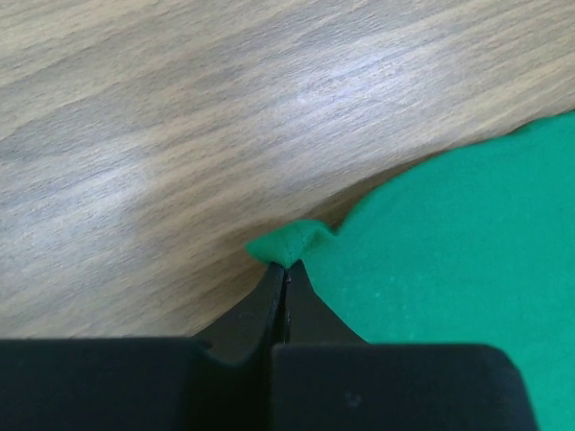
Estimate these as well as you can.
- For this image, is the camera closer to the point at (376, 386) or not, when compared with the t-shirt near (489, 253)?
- yes
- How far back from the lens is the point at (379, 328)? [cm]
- Depth: 18.2 cm.
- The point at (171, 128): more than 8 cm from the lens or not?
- yes
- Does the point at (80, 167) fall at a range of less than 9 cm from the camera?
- no
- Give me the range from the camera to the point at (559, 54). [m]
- The depth is 0.186 m.
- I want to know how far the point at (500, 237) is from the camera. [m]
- I'd estimate 0.190 m.
